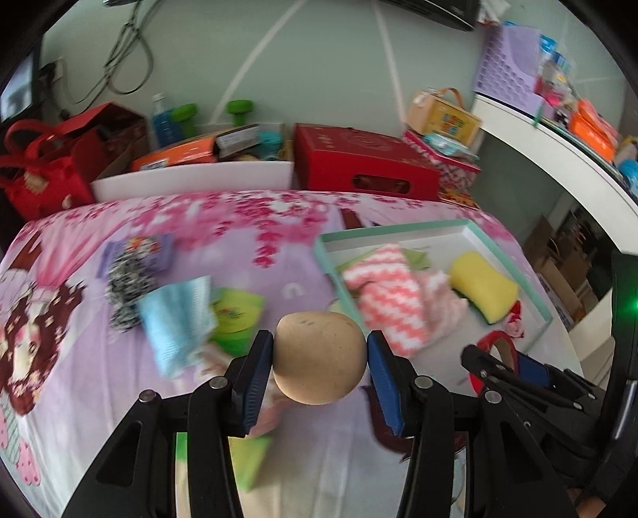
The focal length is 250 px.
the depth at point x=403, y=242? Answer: 33.4 centimetres.
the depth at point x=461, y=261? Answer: 27.4 centimetres.
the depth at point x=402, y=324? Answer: 19.8 centimetres.
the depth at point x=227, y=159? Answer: 38.9 centimetres.
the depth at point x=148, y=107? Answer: 43.9 centimetres.
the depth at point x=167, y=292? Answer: 17.8 centimetres.
